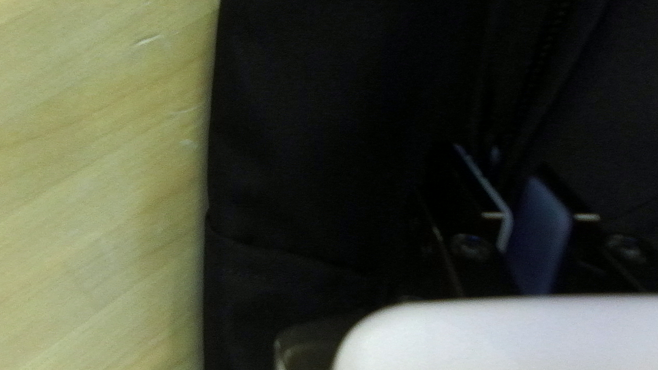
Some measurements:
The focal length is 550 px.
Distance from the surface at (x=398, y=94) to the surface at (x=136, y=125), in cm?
10.0
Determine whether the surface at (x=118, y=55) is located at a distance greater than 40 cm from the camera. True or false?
false
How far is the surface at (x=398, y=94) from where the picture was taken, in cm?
20.6
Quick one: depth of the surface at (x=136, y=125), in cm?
20.5
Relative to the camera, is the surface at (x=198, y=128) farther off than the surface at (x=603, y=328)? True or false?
true
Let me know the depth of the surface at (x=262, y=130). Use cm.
20.8
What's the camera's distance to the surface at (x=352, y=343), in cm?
7.8
